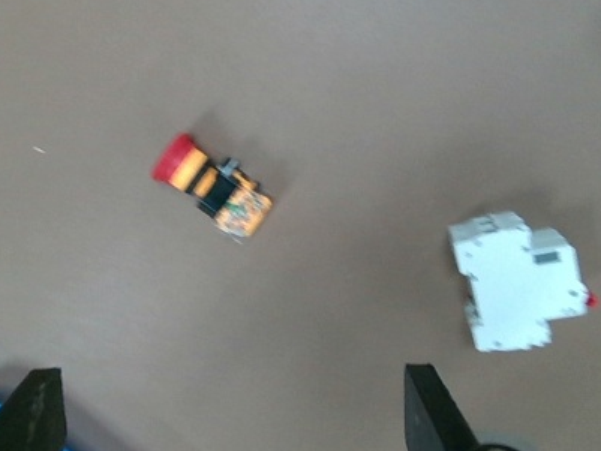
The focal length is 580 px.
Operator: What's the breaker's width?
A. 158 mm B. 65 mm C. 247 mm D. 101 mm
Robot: B
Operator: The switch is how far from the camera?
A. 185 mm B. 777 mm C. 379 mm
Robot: C
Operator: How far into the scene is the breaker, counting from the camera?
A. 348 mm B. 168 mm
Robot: A
